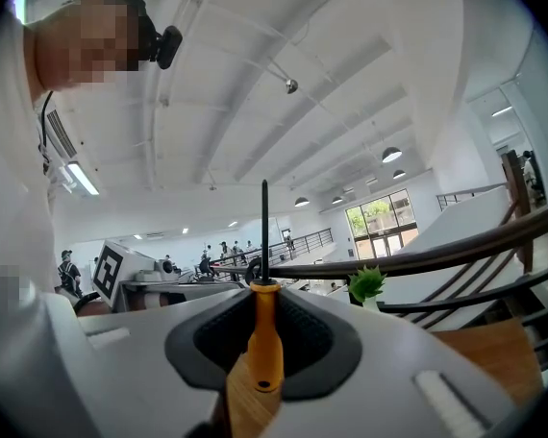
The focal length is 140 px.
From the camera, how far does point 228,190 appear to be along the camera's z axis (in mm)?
5368

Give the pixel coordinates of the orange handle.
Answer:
[263, 340]

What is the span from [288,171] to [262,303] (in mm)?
5555

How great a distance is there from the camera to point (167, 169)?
11.167ft

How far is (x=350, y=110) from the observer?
3111 millimetres

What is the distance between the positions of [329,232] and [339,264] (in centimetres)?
641.7

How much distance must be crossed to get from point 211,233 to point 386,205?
7718mm

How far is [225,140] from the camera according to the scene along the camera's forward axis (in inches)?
126.80

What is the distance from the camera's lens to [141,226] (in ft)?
12.449

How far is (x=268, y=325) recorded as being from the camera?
0.320 feet

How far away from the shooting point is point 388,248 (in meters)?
5.695

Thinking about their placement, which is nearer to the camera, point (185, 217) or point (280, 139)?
point (280, 139)

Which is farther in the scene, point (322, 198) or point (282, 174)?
point (322, 198)

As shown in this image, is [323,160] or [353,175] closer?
[323,160]

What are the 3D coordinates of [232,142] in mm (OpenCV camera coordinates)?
(-1081, -2015, 3479)

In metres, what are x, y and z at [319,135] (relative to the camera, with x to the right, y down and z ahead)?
(1.408, -2.523, 4.008)

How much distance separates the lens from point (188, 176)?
162.77 inches

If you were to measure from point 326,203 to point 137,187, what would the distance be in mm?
7519
